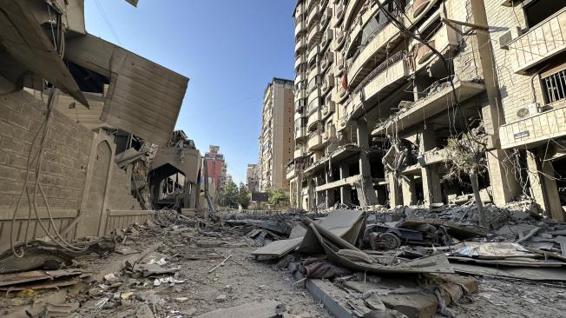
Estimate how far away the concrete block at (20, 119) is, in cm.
362.1
